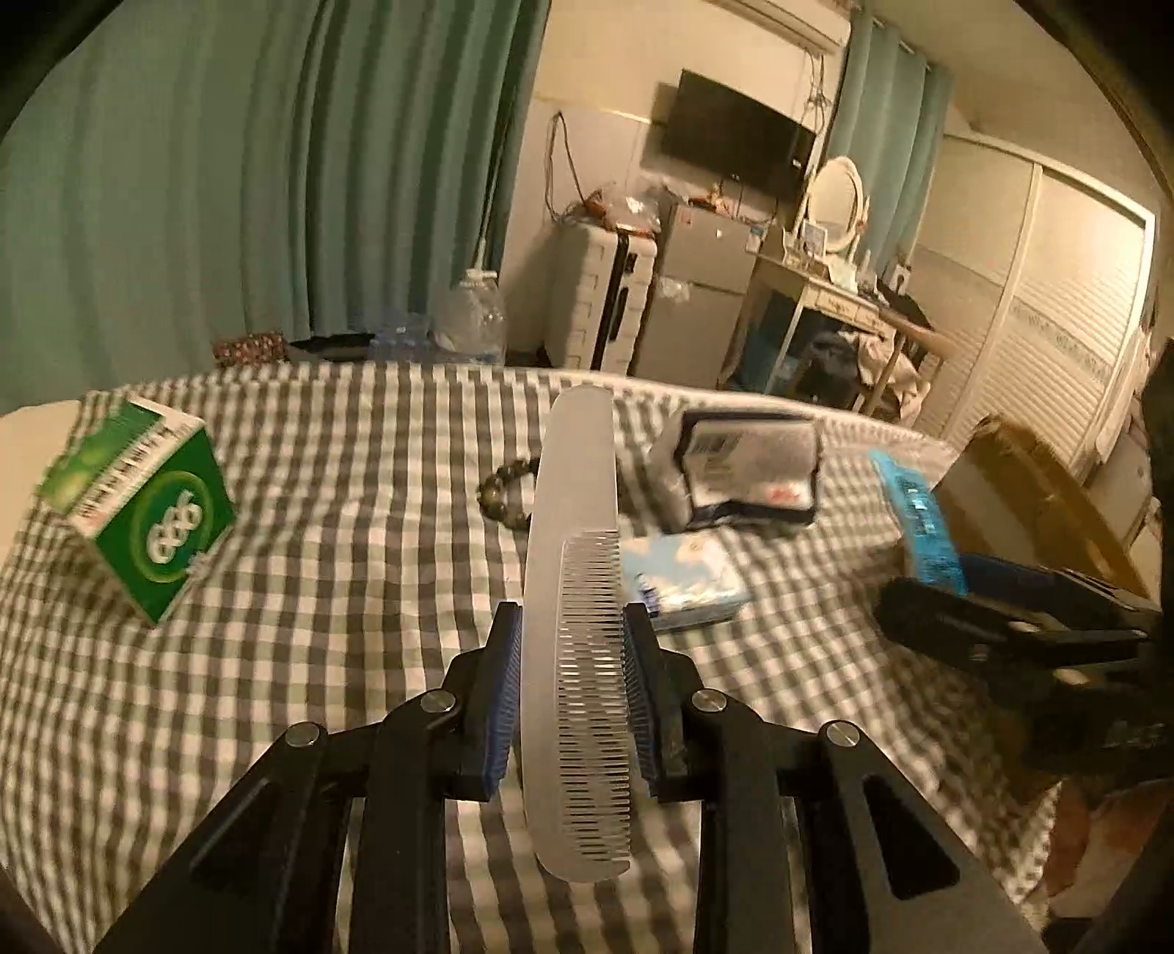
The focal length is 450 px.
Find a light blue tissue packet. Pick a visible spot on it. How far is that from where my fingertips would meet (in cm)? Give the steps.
Where the fingertips would meet: at (568, 619), depth ≈ 13.1 cm
Light blue tissue packet: at (687, 581), depth ≈ 22.7 cm
Forward = object depth - fingertip depth = 22.7 - 13.1 = 9.6 cm
Right of the fingertips ≈ 6.2 cm
Down from the fingertips ≈ 0.7 cm
Straight-line distance = √(forward² + right² + down²) = √(9.6² + 6.2² + 0.7²) = 11.4 cm
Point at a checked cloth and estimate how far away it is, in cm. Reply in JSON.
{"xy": [360, 564], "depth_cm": 22.0}
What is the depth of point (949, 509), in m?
0.26
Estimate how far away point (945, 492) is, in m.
0.26
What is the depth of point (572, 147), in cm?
136.9
